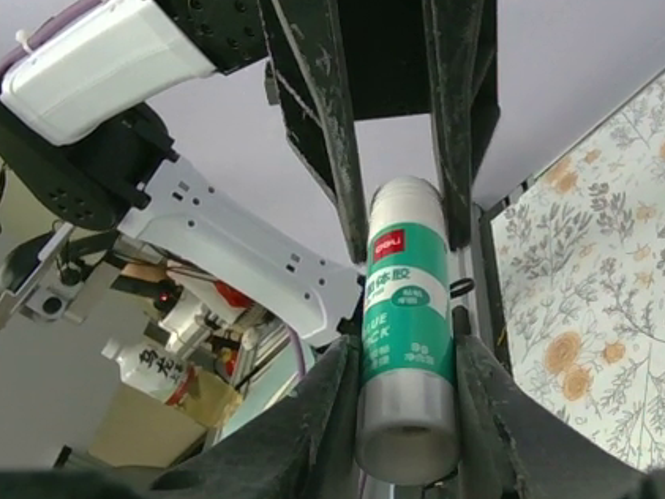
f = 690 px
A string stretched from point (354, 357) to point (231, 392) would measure one hundred eleven centimetres.
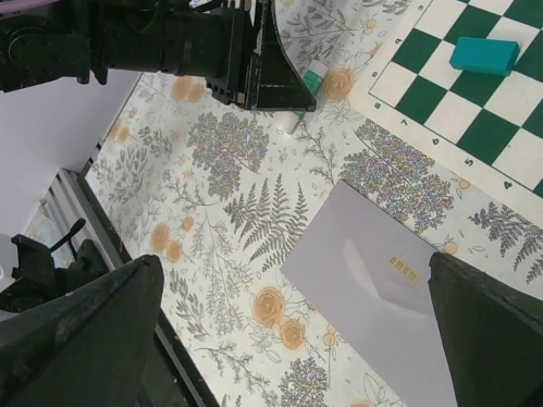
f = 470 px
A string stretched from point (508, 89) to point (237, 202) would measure thirty centimetres.
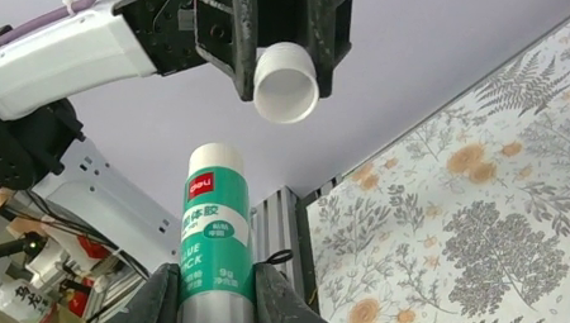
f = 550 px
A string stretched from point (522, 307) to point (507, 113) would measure twenty-seven centimetres.
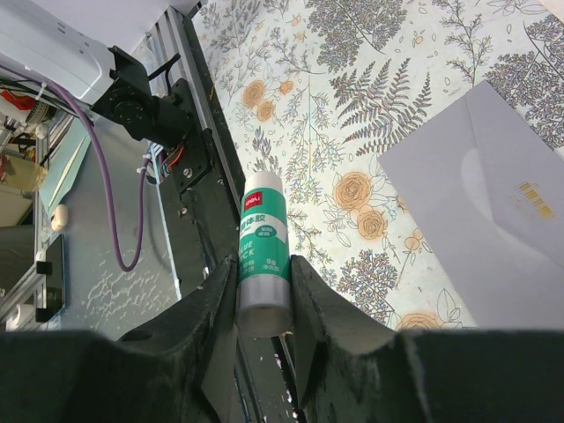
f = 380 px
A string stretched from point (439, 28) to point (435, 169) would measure fourteen centimetres.
